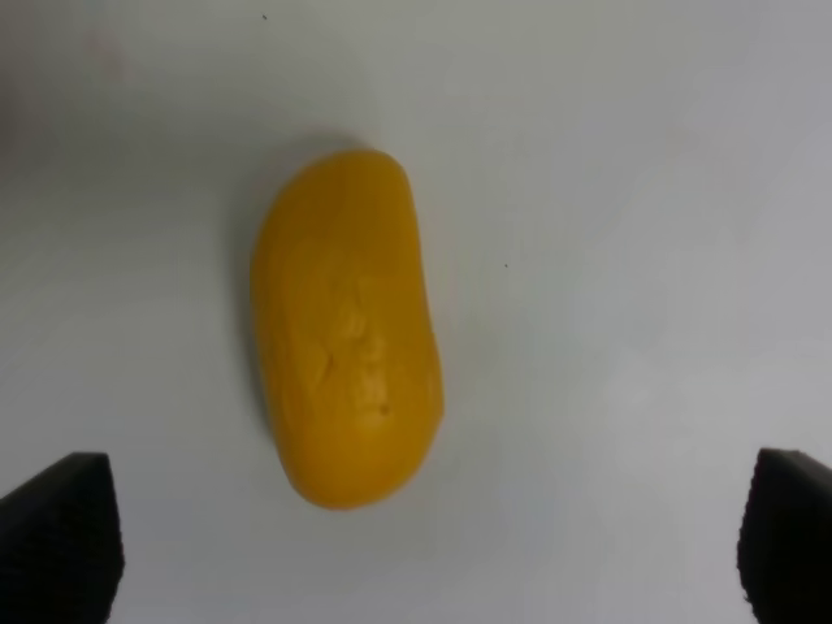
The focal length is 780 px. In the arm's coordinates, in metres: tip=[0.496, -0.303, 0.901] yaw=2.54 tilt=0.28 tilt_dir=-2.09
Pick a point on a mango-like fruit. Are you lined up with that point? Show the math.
Mango-like fruit: pixel (345, 341)
Going straight down, the gripper lands at: (435, 364)
Error right in the picture ≈ -0.027 m
Error up in the picture ≈ 0.011 m
Picture right, in the arm's axes = (cos(yaw), sin(yaw)) = (cos(2.54), sin(2.54)) = (-0.824, 0.566)
Picture up, in the arm's axes = (-sin(yaw), cos(yaw)) = (-0.566, -0.824)
Move = error right · picture right + error up · picture up = -0.027 · (-0.824, 0.566) + 0.011 · (-0.566, -0.824) = (0.016, -0.024) m
Goal = tip + move = (0.496, -0.303) + (0.016, -0.024) = (0.512, -0.327) m
Length of the move = √(0.016² + (-0.024)²) = 0.029 m
Lined up (within 0.02 m)? 0.029 ≥ 0.02, so no
